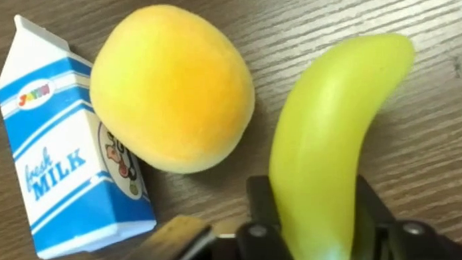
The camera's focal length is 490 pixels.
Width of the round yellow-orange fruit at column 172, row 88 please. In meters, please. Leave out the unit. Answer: 0.065
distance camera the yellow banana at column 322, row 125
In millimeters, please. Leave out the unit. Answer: 160
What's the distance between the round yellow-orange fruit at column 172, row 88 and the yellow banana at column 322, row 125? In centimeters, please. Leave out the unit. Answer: 5.5
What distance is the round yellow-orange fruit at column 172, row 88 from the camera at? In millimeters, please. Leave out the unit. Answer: 174
